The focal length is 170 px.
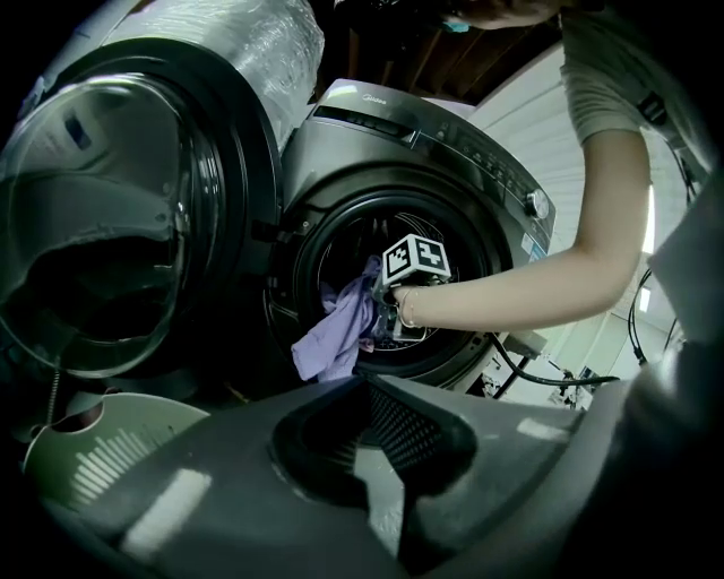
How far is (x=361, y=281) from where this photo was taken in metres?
0.332

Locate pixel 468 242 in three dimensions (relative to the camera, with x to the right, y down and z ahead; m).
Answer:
(0.196, -0.089, 0.281)

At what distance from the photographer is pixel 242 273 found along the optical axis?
0.215 m

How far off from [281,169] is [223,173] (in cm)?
8.5

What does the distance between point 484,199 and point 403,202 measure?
15.1 cm

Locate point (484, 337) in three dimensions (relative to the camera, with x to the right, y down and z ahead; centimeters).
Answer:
(27.1, 10.6, 32.7)

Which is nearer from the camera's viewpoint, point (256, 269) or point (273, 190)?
point (273, 190)

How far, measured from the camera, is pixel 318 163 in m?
0.236

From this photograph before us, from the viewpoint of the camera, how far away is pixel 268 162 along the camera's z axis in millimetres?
171

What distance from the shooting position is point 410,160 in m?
0.231

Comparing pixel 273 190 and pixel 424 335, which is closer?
pixel 273 190

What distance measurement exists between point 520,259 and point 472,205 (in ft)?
0.511

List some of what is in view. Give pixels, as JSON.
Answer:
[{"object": "garment", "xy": [341, 334]}]

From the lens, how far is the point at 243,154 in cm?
14.3

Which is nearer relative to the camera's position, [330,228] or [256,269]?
[256,269]

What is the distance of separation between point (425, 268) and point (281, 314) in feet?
0.912

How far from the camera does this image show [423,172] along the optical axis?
0.784 feet

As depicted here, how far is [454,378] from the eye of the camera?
13.76 inches
